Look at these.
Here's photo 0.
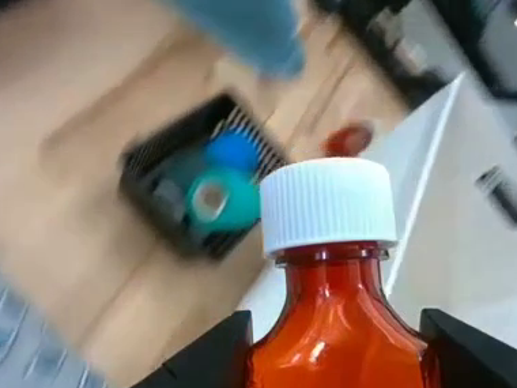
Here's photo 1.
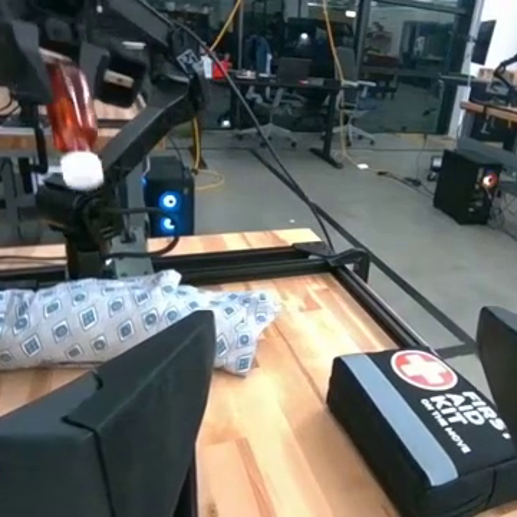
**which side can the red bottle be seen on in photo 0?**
right

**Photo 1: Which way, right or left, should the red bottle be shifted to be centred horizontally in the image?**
right

